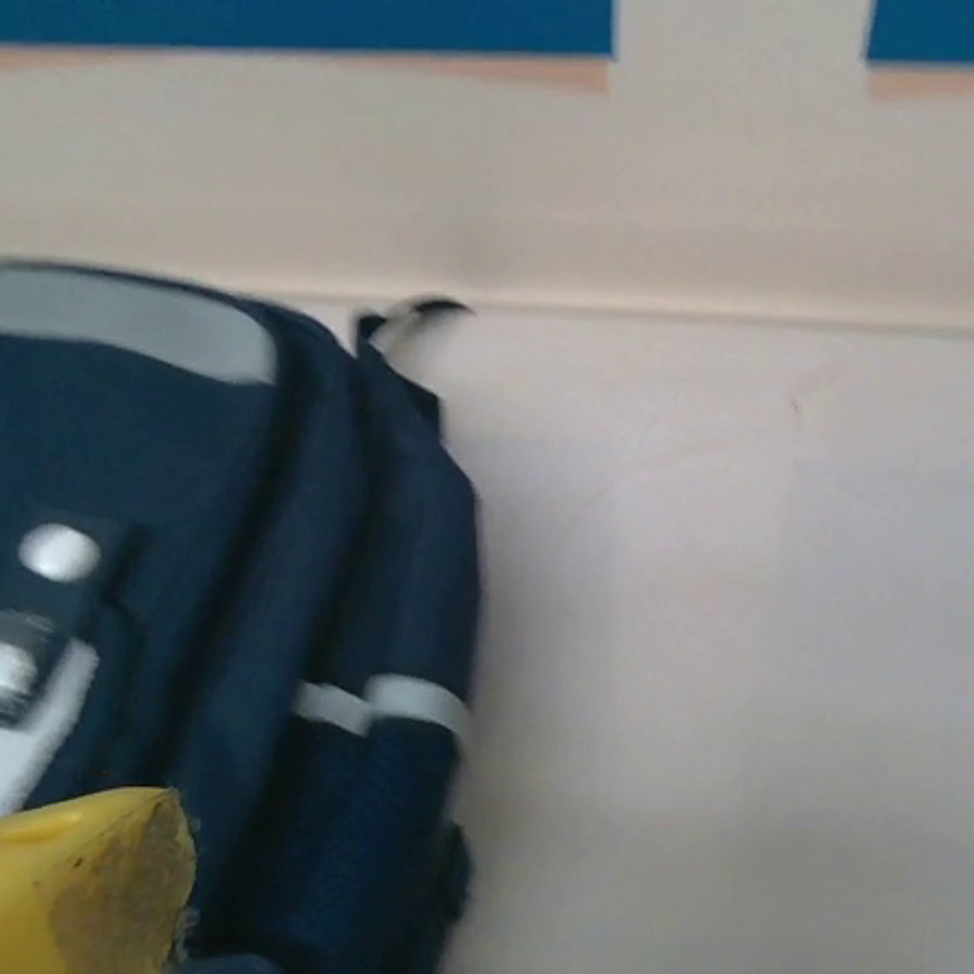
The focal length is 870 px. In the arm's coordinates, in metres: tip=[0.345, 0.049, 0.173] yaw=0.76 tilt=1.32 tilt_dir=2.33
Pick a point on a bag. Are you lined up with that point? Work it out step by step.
Bag: at (144, 620)
Where the gripper would land, going straight down: below the picture
Gap right in the picture ≈ -0.119 m
Gap up in the picture ≈ 0.100 m
Picture right, in the arm's axes = (cos(yaw), sin(yaw)) = (cos(0.76), sin(0.76)) = (0.725, 0.689)
Picture up, in the arm's axes = (-sin(yaw), cos(yaw)) = (-0.689, 0.725)
Move = gap right * picture right + gap up * picture up = -0.119 * (0.725, 0.689) + 0.100 * (-0.689, 0.725) = (-0.155, -0.009) m
Target = tip + move = (0.345, 0.049) + (-0.155, -0.009) = (0.190, 0.040) m
Distance to move = sqrt((-0.155)^2 + (-0.009)^2) = 0.155 m
Lined up (within 0.02 m)? 0.155 >= 0.02, so no
